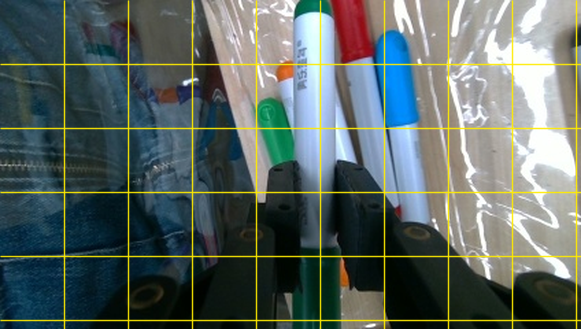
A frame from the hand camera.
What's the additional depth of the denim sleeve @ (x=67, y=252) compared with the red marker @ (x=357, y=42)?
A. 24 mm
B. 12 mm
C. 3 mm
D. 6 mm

A

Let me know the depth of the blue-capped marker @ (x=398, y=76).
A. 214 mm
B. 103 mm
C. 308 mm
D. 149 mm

D

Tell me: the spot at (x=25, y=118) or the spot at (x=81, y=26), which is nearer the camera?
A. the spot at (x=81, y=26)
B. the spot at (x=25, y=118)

B

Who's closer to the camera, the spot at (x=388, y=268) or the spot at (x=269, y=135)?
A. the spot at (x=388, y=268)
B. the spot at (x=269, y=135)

A

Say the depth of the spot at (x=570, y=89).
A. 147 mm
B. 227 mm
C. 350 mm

A

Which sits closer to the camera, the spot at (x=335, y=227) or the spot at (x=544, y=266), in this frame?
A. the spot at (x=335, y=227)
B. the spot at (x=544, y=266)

A

